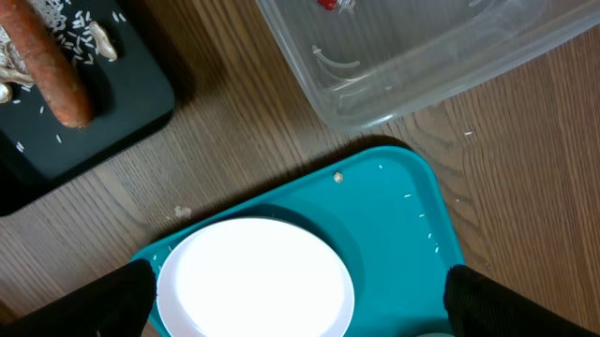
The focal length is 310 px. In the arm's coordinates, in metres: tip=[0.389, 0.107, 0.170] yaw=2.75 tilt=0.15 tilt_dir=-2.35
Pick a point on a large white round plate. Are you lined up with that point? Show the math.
Large white round plate: at (255, 281)
Going straight down, the gripper lands at: (289, 144)
Error right in the picture ≈ -0.033 m
Error up in the picture ≈ -0.137 m
Picture right, in the arm's axes = (cos(yaw), sin(yaw)) = (cos(2.75), sin(2.75)) = (-0.924, 0.382)
Picture up, in the arm's axes = (-sin(yaw), cos(yaw)) = (-0.382, -0.924)
Move = error right × picture right + error up × picture up = -0.033 × (-0.924, 0.382) + (-0.137) × (-0.382, -0.924) = (0.083, 0.114) m
New position = tip + move = (0.389, 0.107) + (0.083, 0.114) = (0.472, 0.221) m
Length of the move = √(0.083² + 0.114²) = 0.141 m
Lined up (within 0.02 m)? 0.141 ≥ 0.02, so no
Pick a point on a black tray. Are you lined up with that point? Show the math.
Black tray: at (127, 84)
Going straight down, the gripper lands at: (289, 144)
Error right in the picture ≈ -0.126 m
Error up in the picture ≈ 0.049 m
Picture right, in the arm's axes = (cos(yaw), sin(yaw)) = (cos(2.75), sin(2.75)) = (-0.924, 0.382)
Picture up, in the arm's axes = (-sin(yaw), cos(yaw)) = (-0.382, -0.924)
Move = error right × picture right + error up × picture up = -0.126 × (-0.924, 0.382) + 0.049 × (-0.382, -0.924) = (0.098, -0.093) m
New position = tip + move = (0.389, 0.107) + (0.098, -0.093) = (0.487, 0.014) m
Length of the move = √(0.098² + (-0.093)²) = 0.135 m
Lined up (within 0.02 m)? 0.135 ≥ 0.02, so no
